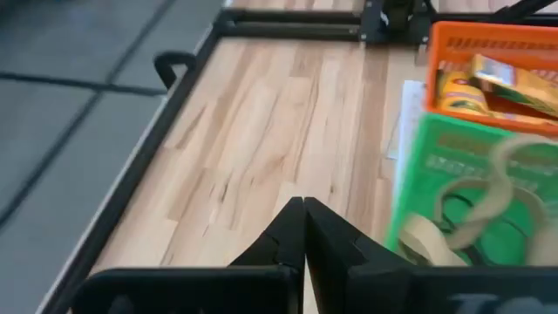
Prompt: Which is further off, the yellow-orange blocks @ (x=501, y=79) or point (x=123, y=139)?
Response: Point (x=123, y=139).

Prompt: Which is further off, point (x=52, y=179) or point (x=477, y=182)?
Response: Point (x=52, y=179).

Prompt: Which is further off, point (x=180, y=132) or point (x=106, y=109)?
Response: Point (x=106, y=109).

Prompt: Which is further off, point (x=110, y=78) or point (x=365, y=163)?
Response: Point (x=110, y=78).

